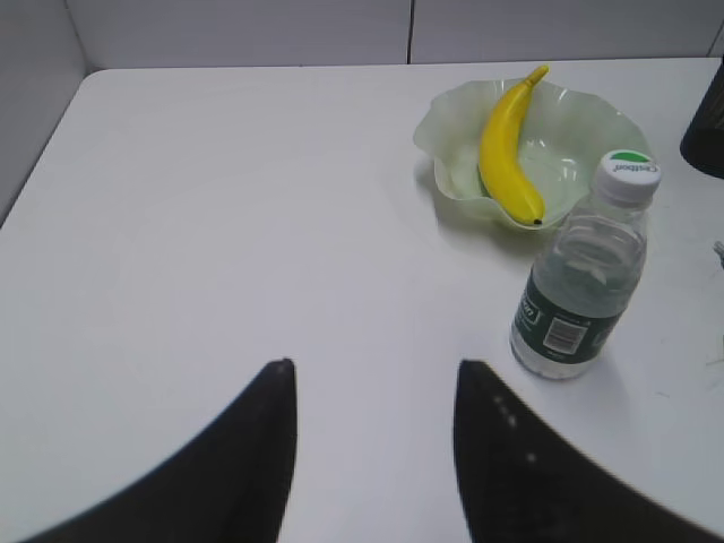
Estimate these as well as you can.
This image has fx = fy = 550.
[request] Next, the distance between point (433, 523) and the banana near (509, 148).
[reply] around 0.337 m
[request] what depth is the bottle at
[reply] around 0.332 m
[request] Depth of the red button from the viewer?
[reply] not in view
